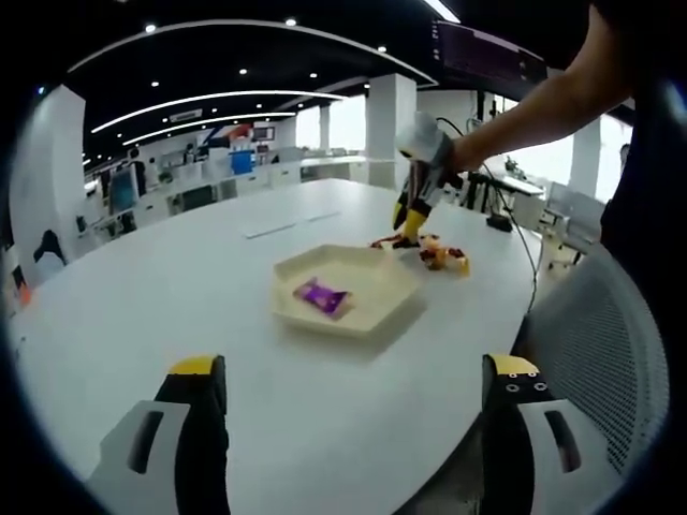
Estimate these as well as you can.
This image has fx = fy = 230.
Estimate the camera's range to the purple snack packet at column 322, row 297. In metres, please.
0.301
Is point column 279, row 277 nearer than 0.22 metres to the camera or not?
no
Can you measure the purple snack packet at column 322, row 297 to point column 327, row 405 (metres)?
0.147
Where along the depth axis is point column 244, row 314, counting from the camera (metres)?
0.293
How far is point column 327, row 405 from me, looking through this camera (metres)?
0.184
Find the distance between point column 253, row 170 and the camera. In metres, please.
2.485
